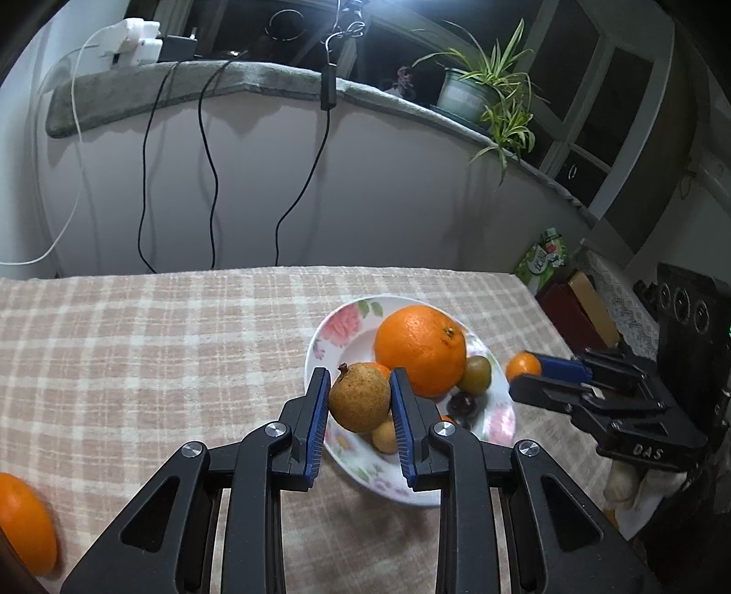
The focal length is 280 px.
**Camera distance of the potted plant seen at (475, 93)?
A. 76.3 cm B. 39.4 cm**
B.

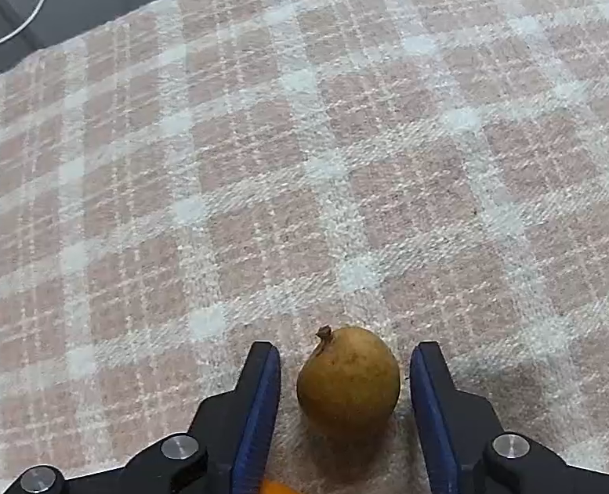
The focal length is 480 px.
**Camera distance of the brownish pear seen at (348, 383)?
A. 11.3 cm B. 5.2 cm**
A.

